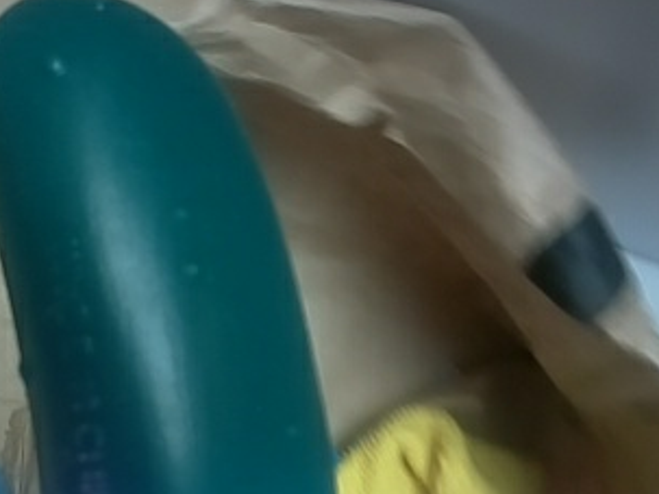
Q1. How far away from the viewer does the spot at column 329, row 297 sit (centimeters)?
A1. 26.3 centimeters

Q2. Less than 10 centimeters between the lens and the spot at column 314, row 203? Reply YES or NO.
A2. NO

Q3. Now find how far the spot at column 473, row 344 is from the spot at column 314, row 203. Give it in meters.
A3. 0.080 meters

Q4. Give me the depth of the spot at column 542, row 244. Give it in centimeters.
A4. 18.4 centimeters

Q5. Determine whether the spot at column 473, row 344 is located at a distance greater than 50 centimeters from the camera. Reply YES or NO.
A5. NO

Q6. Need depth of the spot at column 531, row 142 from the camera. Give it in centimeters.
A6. 19.3 centimeters

